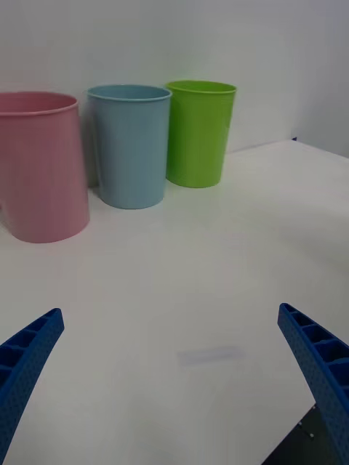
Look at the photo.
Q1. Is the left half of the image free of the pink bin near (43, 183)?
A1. no

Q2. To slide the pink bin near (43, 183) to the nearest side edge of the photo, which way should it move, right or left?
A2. left

